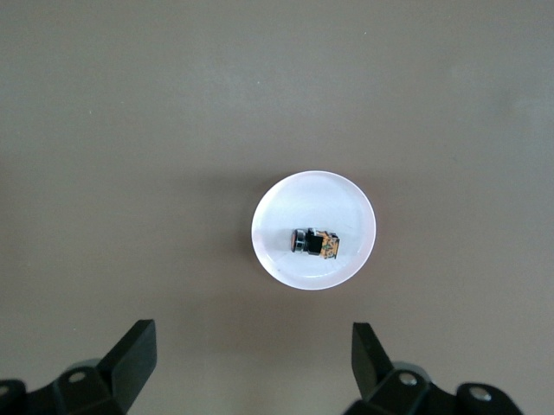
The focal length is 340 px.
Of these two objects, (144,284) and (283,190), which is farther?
(144,284)

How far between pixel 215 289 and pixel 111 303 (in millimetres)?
170

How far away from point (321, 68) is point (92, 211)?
39.7 centimetres

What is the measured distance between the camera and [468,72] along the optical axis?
471mm

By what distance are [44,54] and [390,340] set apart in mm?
678

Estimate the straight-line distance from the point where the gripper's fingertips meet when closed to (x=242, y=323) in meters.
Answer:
0.411

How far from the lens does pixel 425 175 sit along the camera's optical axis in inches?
19.80

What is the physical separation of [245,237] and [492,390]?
0.436 m

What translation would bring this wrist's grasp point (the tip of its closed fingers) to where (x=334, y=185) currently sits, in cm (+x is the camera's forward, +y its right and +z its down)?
(32.9, 9.2, -9.4)

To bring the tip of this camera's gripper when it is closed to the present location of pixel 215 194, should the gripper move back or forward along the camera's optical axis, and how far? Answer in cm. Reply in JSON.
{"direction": "forward", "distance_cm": 33.8}

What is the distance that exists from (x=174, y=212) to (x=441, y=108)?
1.385 ft

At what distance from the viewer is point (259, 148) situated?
1.601 ft

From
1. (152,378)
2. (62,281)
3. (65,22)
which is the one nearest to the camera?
(65,22)

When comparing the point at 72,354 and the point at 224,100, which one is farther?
the point at 72,354

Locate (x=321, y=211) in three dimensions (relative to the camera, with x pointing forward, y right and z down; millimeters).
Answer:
(506, 64, 4)

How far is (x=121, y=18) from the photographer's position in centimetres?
44.5

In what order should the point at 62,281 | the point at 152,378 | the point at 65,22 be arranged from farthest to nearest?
1. the point at 152,378
2. the point at 62,281
3. the point at 65,22

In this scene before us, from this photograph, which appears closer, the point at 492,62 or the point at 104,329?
the point at 492,62

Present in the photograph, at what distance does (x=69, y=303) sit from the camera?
0.534 metres

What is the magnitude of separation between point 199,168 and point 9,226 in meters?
0.306

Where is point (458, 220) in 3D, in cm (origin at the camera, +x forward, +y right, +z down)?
(52.0, 28.0, 1.8)

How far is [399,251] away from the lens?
52.9 centimetres

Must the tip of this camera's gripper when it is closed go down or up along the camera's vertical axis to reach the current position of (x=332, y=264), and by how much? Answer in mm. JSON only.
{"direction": "down", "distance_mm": 27}

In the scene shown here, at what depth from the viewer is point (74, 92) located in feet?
1.522

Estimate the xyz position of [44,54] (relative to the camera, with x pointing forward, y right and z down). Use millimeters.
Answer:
(452, -320, -211)

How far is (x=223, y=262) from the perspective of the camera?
52.6cm

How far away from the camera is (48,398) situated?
0.101 m
